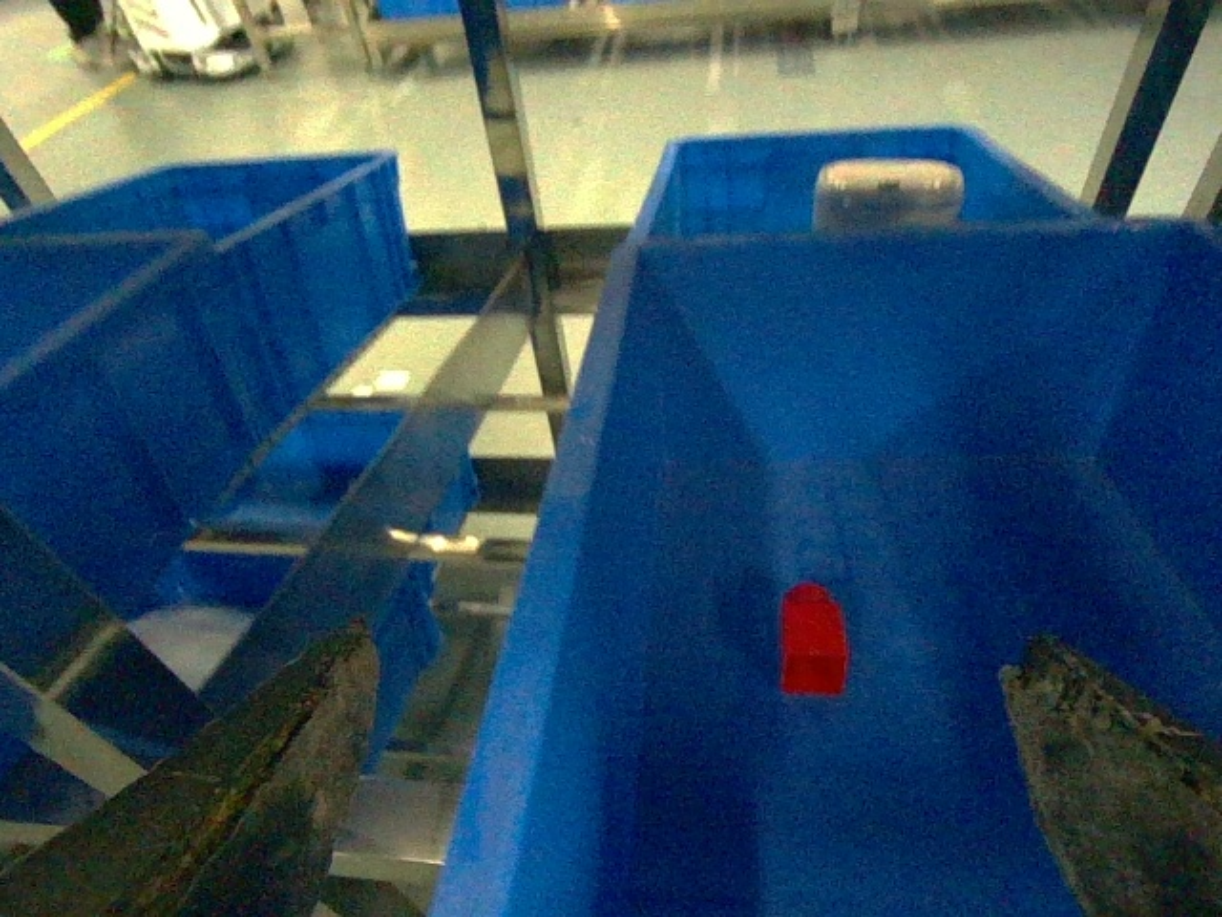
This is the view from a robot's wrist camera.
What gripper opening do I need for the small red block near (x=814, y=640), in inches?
about 1.3 in

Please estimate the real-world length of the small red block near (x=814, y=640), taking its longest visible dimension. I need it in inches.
about 2.3 in

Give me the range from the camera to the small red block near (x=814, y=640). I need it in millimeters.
about 395 mm

